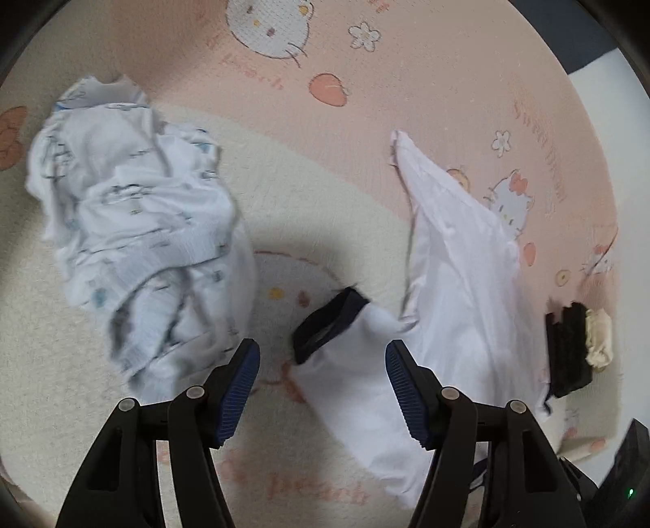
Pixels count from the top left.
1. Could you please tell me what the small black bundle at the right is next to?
A small cream-coloured bundle
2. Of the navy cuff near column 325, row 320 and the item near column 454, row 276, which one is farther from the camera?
The item near column 454, row 276.
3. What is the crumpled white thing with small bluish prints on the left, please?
It is a bunched-up piece of patterned fabric, probably a garment.
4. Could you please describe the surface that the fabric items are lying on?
They are lying on a pink and cream textured mat printed with cartoon cat faces, flowers and strawberries.
